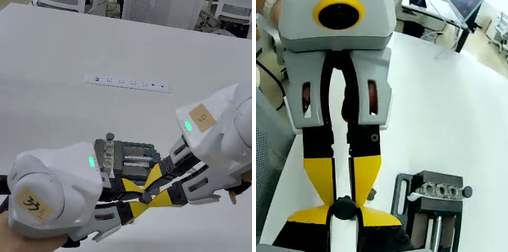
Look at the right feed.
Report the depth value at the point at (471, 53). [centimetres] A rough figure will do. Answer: 251 cm from the camera.
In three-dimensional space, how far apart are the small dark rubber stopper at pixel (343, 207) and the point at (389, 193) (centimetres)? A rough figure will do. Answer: Around 16 cm.
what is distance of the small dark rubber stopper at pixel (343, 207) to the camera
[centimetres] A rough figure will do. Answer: It's roughly 12 cm from the lens.
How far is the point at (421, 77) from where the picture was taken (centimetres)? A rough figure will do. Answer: Approximately 45 cm.
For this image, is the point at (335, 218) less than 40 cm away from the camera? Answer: yes
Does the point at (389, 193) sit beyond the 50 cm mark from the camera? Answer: no
